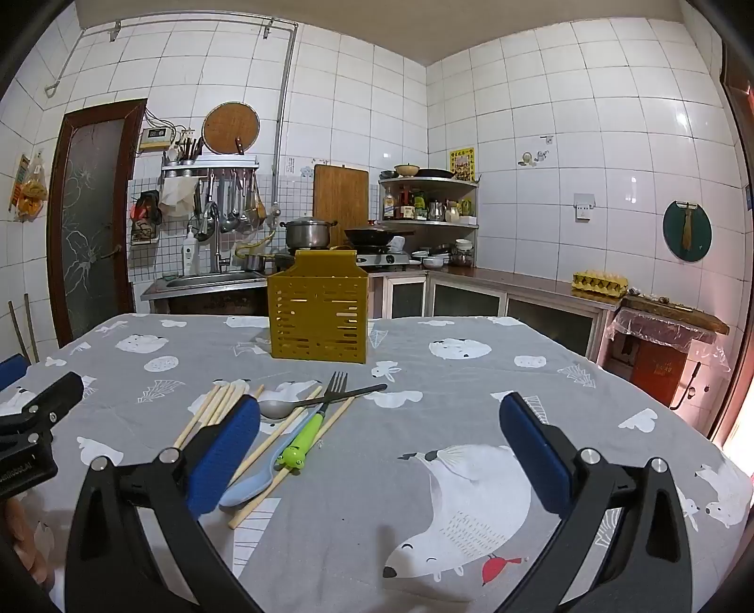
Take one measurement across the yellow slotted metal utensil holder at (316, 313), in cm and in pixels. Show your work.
Physical span ≈ 15.5 cm
Edges: (267, 306), (367, 306)
Span in the image = 367 − 267 = 100 px
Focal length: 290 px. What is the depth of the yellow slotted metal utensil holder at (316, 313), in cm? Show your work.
Distance = focal length × physical span / span in the image = 290 × 15.5 / 100 = 45.0 cm
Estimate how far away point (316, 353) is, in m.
0.443
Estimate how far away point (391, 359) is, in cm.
45.3
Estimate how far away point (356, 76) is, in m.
1.762
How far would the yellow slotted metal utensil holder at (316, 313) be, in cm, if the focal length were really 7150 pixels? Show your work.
Distance = focal length × physical span / span in the image = 7150 × 15.5 / 100 = 1108.2 cm
